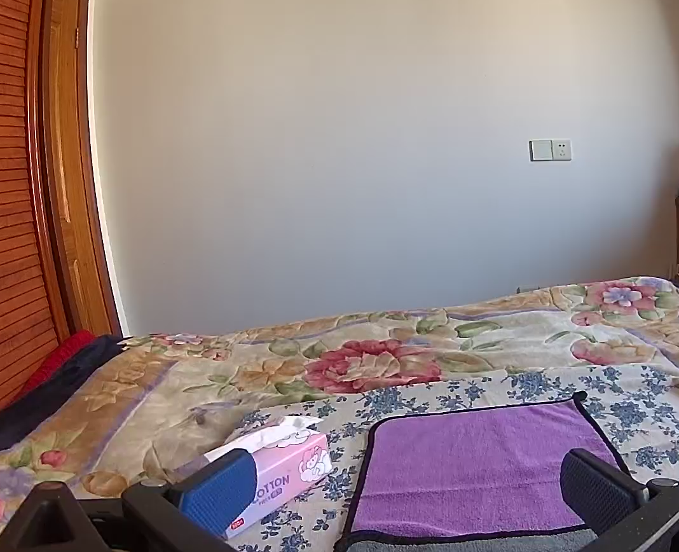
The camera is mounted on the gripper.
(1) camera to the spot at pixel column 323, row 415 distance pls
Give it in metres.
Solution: 0.69
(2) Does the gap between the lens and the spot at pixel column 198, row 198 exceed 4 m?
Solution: no
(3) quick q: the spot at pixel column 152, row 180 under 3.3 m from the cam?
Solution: yes
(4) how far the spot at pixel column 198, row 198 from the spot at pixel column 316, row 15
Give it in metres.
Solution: 0.91
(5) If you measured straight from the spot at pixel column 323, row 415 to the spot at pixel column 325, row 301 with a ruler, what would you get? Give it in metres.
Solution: 1.29
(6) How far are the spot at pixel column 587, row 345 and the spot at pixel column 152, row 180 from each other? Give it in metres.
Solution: 1.84
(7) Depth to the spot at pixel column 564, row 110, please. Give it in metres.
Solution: 1.71
